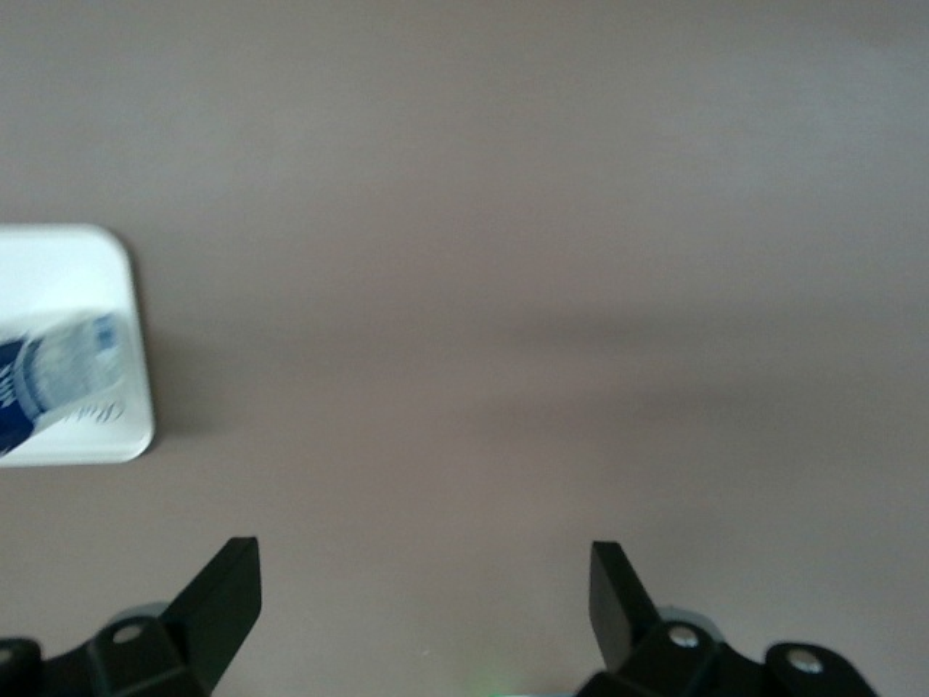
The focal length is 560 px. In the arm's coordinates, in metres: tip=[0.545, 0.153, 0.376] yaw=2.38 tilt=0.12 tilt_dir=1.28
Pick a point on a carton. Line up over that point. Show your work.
Carton: at (58, 378)
Where the gripper would land: (430, 325)
Gap right in the picture: about -0.283 m
Gap up in the picture: about -0.017 m
Picture right, in the arm's axes = (cos(yaw), sin(yaw)) = (cos(2.38), sin(2.38)) = (-0.724, 0.690)
Picture up, in the arm's axes = (-sin(yaw), cos(yaw)) = (-0.690, -0.724)
Move = gap right * picture right + gap up * picture up = -0.283 * (-0.724, 0.690) + (-0.017) * (-0.690, -0.724) = (0.217, -0.183) m
New position = tip + move = (0.545, 0.153) + (0.217, -0.183) = (0.762, -0.030) m
Length of the move = sqrt(0.217^2 + (-0.183)^2) = 0.284 m
Lined up before moving (within 0.02 m)? 0.284 >= 0.02, so no
